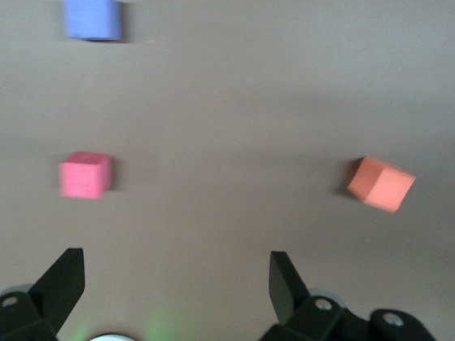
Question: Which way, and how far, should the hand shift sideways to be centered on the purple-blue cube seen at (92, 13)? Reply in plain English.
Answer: Just about 5.4 in left.

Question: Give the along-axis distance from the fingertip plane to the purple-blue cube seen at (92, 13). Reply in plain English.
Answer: I'd say 11.6 in.

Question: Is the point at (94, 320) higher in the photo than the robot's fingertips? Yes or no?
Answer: No.

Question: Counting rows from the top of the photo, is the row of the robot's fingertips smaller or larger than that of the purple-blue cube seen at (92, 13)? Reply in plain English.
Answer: The row number is larger for the robot's fingertips.

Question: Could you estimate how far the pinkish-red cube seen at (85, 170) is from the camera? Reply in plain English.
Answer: 19.8 in from the camera.

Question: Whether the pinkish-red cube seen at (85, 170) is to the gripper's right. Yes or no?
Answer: No.

